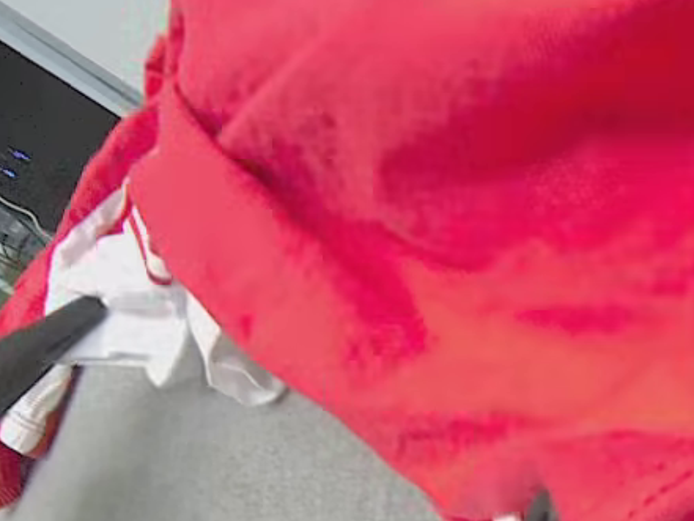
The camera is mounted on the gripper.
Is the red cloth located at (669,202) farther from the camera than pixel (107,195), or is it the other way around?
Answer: pixel (107,195)
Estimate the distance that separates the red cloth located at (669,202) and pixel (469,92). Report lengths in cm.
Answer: 4.3 centimetres
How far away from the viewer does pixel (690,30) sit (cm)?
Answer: 12.4 centimetres
